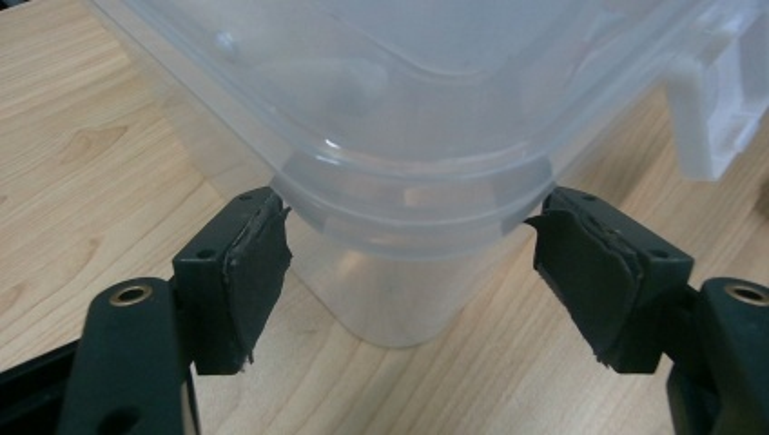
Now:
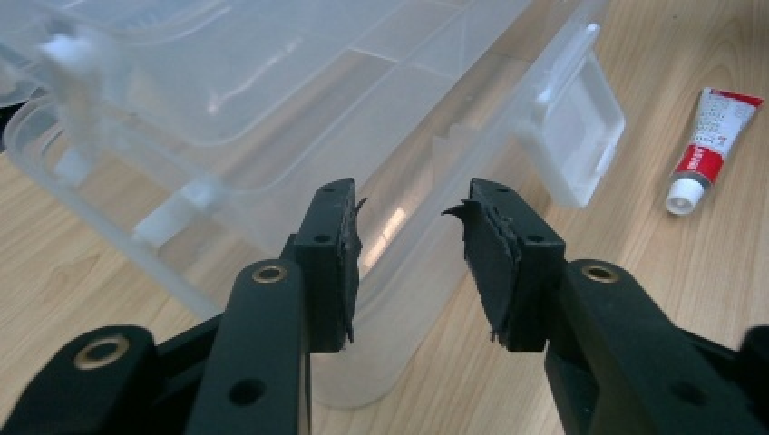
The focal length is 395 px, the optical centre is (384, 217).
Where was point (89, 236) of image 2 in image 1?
[120, 105]
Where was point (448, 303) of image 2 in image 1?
[509, 260]
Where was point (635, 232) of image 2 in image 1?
[730, 231]
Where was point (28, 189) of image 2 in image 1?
[58, 41]
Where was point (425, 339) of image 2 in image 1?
[477, 292]
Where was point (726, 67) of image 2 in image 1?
out of view
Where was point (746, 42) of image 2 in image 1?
out of view
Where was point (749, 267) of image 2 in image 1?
out of view
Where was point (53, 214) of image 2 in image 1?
[83, 74]
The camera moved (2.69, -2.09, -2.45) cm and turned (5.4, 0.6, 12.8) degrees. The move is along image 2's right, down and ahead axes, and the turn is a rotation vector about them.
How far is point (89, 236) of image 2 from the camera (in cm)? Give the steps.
Same point in image 1: (120, 105)
Lens distortion: small
Corrected for the turn = (120, 105) rotated by (-5.4, -0.6, -12.8) degrees = (104, 204)
Shift in y = 204 - 236 = -32 px
Pixels from centre = 204 - 217 = -13 px
Depth = (focal length · move down - pixels from centre · move ahead) / shift = (395 · (-2.09) - (-13) · (-2.45)) / (-32) = (-825.55 - 31.85) / (-32) = -857.4 / (-32) = 26.8 cm
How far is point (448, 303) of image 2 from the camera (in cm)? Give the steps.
Same point in image 1: (509, 260)
Lens distortion: small
Corrected for the turn = (509, 260) rotated by (-5.4, -0.6, -12.8) degrees = (517, 269)
Shift in x = 517 - 448 = 69 px
Pixels from centre = 517 - 384 = 133 px
Depth = (focal length · move right - pixels from centre · move ahead) / shift = (395 · 2.69 - 133 · (-2.45)) / 69 = (1062.55 - (-325.85)) / 69 = 1388.4 / 69 = 20.1 cm
